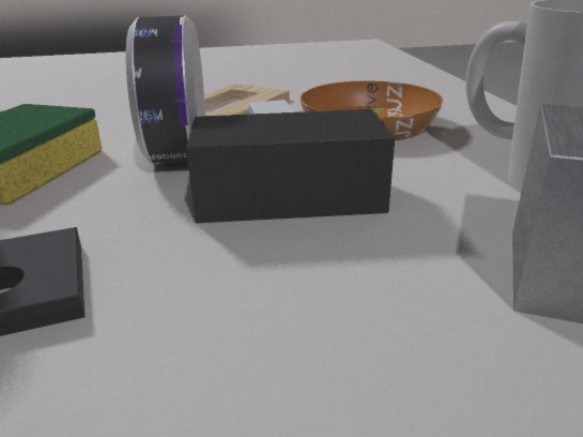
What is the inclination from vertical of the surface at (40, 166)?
About 0 deg.
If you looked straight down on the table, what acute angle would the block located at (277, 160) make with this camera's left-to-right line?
About 5 deg.
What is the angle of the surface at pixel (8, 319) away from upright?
About 0 deg.
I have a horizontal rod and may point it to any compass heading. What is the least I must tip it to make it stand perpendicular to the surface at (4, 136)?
About 90 deg.
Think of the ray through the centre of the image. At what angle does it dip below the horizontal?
About 27 deg.
